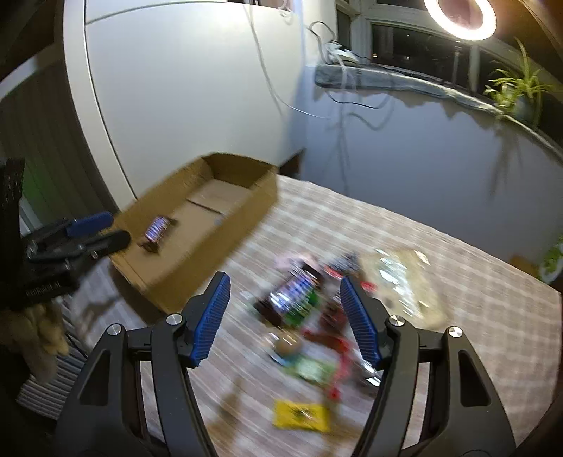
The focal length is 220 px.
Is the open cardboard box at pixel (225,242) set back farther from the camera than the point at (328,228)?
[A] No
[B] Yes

[A] No

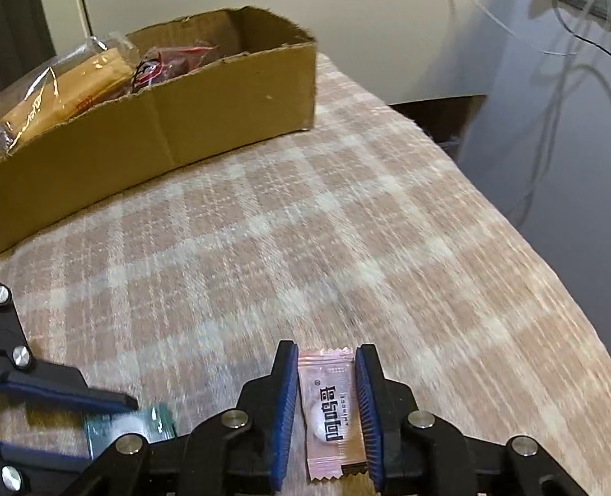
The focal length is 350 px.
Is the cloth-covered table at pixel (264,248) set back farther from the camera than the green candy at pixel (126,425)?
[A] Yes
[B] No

[A] Yes

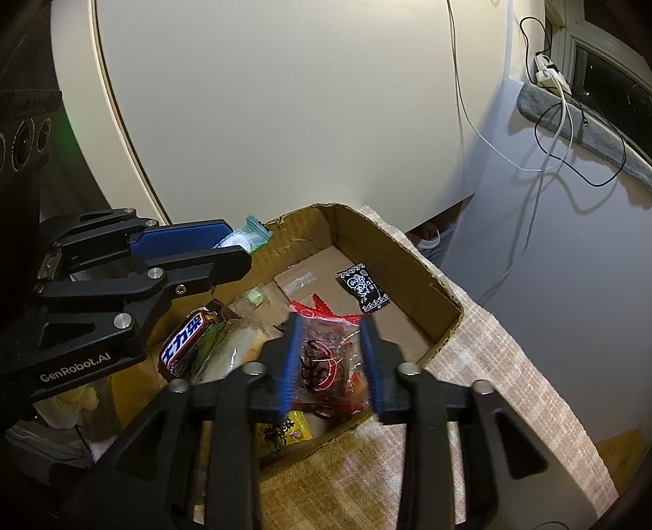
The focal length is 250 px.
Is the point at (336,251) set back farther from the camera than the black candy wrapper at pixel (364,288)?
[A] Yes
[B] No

[A] Yes

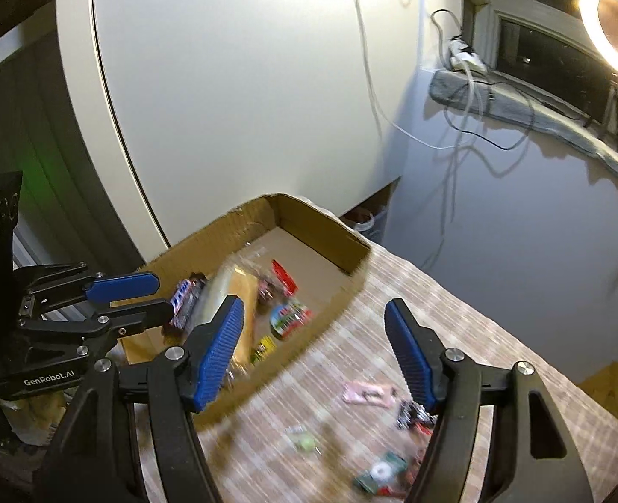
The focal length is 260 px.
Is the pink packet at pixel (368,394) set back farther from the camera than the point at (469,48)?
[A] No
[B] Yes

[A] No

